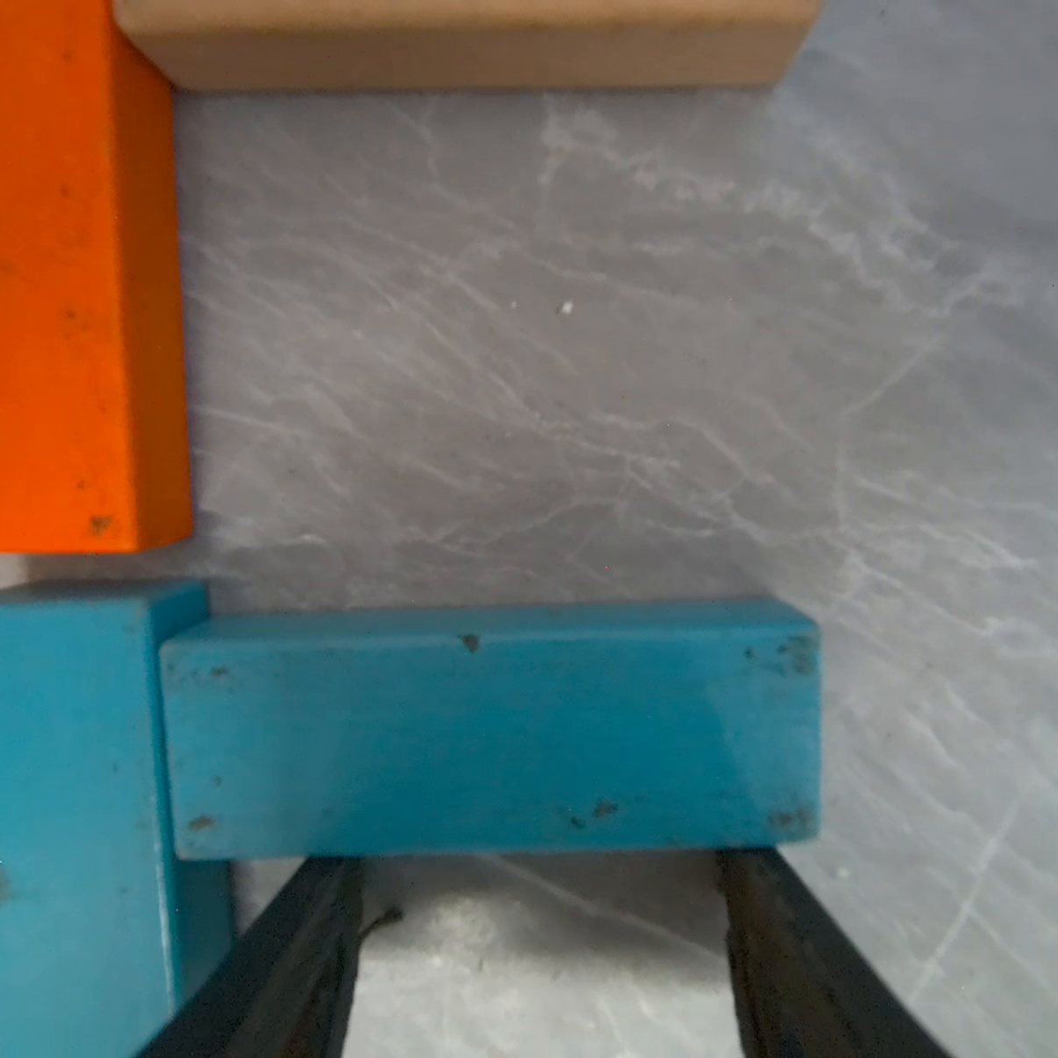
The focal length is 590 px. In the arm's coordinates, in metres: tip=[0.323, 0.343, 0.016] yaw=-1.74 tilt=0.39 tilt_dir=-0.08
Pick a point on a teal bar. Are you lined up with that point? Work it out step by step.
Teal bar: at (492, 725)
Going straight down, the gripper lands at: (548, 846)
Error right in the picture ≈ -0.007 m
Error up in the picture ≈ 0.025 m
Picture right, in the arm's axes = (cos(yaw), sin(yaw)) = (cos(-1.74), sin(-1.74)) = (-0.168, -0.986)
Picture up, in the arm's axes = (-sin(yaw), cos(yaw)) = (0.986, -0.168)
Move = error right × picture right + error up × picture up = -0.007 × (-0.168, -0.986) + 0.025 × (0.986, -0.168) = (0.026, 0.003) m
Goal = tip + move = (0.323, 0.343) + (0.026, 0.003) = (0.349, 0.346) m
Distance to move = √(0.026² + 0.003²) = 0.026 m
Lined up (within 0.02 m)? 0.026 ≥ 0.02, so no
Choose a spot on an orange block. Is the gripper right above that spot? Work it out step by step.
Orange block: at (35, 277)
Going straight down, the gripper lands at: (548, 846)
Error right in the picture ≈ -0.066 m
Error up in the picture ≈ 0.080 m
Picture right, in the arm's axes = (cos(yaw), sin(yaw)) = (cos(-1.74), sin(-1.74)) = (-0.168, -0.986)
Picture up, in the arm's axes = (-sin(yaw), cos(yaw)) = (0.986, -0.168)
Move = error right × picture right + error up × picture up = -0.066 × (-0.168, -0.986) + 0.080 × (0.986, -0.168) = (0.090, 0.052) m
Goal = tip + move = (0.323, 0.343) + (0.090, 0.052) = (0.413, 0.395) m
Distance to move = √(0.090² + 0.052²) = 0.104 m
Lined up (within 0.02 m)? 0.104 ≥ 0.02, so no
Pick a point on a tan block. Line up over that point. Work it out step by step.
Tan block: at (459, 39)
Going straight down, the gripper lands at: (548, 846)
Error right in the picture ≈ -0.013 m
Error up in the picture ≈ 0.109 m
Picture right, in the arm's axes = (cos(yaw), sin(yaw)) = (cos(-1.74), sin(-1.74)) = (-0.168, -0.986)
Picture up, in the arm's axes = (-sin(yaw), cos(yaw)) = (0.986, -0.168)
Move = error right × picture right + error up × picture up = -0.013 × (-0.168, -0.986) + 0.109 × (0.986, -0.168) = (0.110, -0.005) m
Goal = tip + move = (0.323, 0.343) + (0.110, -0.005) = (0.433, 0.338) m
Distance to move = √(0.110² + (-0.005)²) = 0.110 m
Lined up to begin with (within 0.02 m)? 0.110 ≥ 0.02, so no
